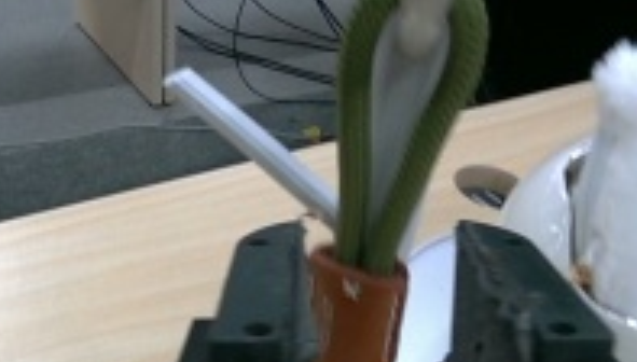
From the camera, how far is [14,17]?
207.3 cm

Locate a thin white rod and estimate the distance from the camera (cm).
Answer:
(244,140), 16.8 cm

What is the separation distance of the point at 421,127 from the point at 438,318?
0.240 metres

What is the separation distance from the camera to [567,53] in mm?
1231

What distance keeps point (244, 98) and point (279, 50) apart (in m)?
0.287

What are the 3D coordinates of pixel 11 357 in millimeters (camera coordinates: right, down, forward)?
(-130, 75, 292)

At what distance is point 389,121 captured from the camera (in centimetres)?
10.0

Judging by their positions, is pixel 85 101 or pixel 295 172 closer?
pixel 295 172

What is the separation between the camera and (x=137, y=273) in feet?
1.132

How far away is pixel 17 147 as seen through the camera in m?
1.545

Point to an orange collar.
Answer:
(360, 311)

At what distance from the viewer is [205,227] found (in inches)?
14.99

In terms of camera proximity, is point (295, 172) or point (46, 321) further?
point (46, 321)

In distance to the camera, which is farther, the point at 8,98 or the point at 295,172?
the point at 8,98

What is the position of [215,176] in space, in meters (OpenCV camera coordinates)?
(-0.062, -0.002, 0.423)

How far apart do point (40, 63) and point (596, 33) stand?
1.383 m

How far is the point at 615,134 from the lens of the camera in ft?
0.728

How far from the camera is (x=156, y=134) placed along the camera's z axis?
1.669m

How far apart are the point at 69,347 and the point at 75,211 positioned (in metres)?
0.099
